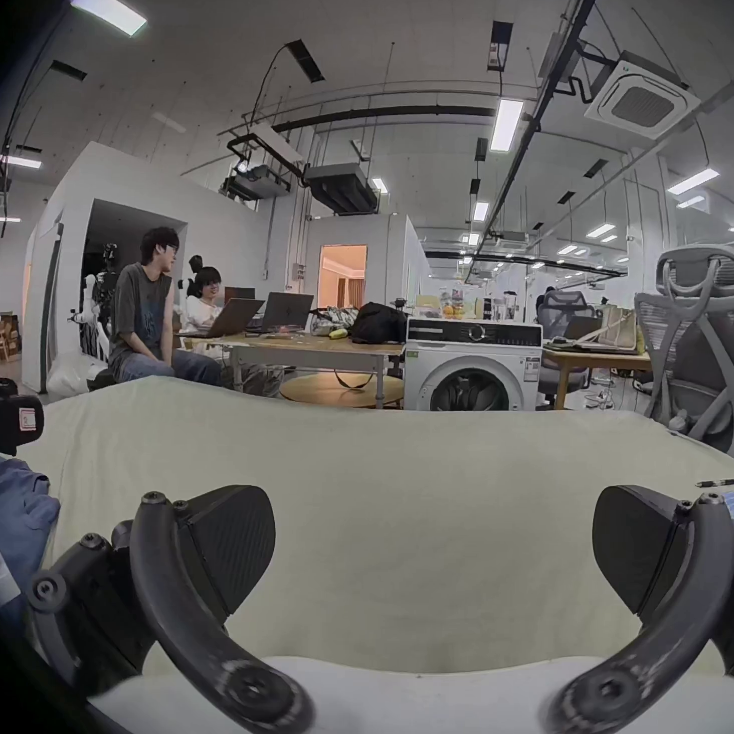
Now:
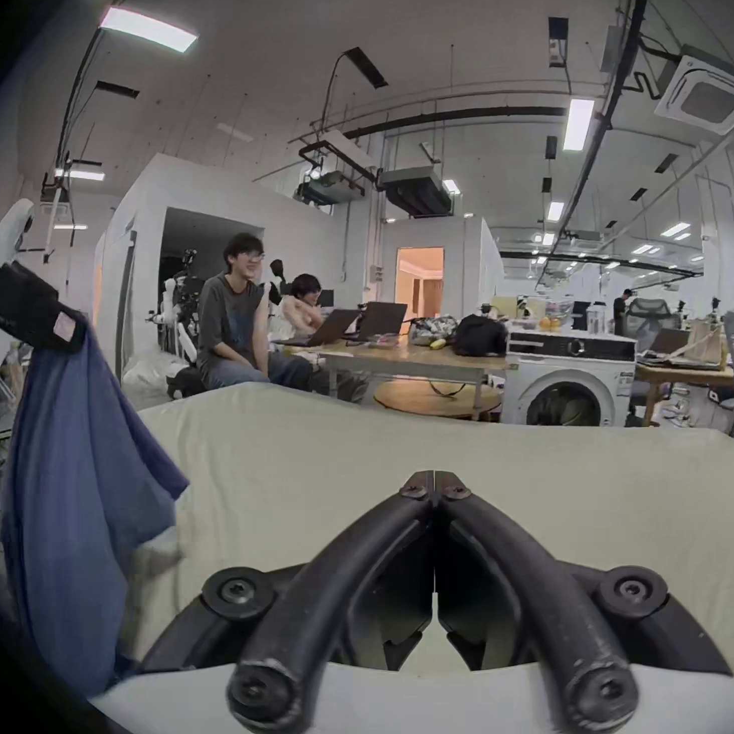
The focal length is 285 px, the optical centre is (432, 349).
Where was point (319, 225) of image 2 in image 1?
[243, 221]
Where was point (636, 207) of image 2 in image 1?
[563, 209]
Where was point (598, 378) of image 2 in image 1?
[503, 364]
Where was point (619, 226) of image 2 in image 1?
[545, 228]
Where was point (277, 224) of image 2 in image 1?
[201, 219]
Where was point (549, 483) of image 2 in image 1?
[428, 467]
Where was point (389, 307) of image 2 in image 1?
[293, 298]
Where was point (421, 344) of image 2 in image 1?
[322, 334]
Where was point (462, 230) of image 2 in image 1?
[386, 228]
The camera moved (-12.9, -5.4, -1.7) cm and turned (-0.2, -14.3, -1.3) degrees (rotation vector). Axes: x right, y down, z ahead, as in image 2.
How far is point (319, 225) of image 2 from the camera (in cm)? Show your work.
In image 1: (243, 221)
Lens distortion: too large to triangulate
Depth by eye ≈ 548.0 cm
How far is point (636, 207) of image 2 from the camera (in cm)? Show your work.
In image 1: (563, 209)
Lens distortion: too large to triangulate
Depth by eye ≈ 655.7 cm
